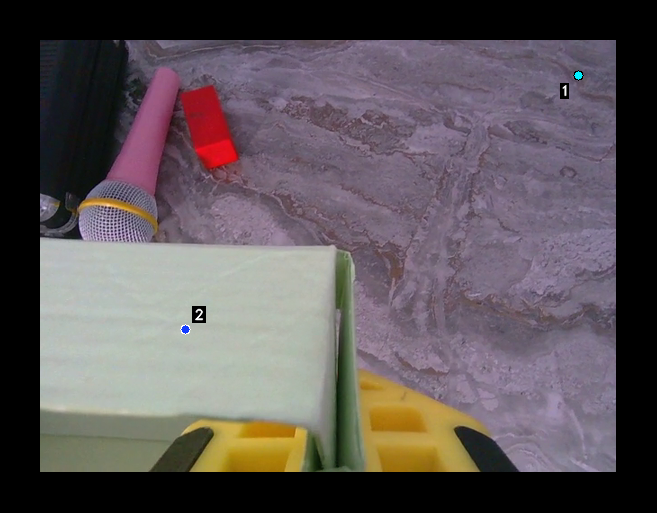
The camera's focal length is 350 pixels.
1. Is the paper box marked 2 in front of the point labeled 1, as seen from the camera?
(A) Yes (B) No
(A) Yes
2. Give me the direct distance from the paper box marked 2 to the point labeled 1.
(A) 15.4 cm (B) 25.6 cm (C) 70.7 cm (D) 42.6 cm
(D) 42.6 cm
